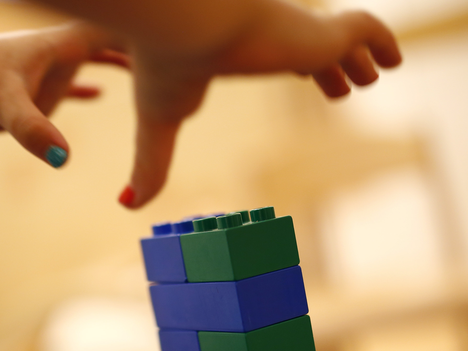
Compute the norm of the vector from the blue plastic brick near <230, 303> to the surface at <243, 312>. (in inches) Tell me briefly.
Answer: About 0.3 in, straight-line.
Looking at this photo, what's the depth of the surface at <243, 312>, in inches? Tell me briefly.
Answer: Looks like 13.7 in.
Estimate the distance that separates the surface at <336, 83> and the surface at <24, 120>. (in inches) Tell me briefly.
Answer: I get 6.2 in.
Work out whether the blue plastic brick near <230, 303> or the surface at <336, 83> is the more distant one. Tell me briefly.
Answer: The surface at <336, 83>, by depth.
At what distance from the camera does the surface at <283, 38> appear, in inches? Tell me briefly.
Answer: Somewhere near 15.3 in.
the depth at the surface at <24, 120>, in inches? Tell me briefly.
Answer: Depth: 14.4 in.
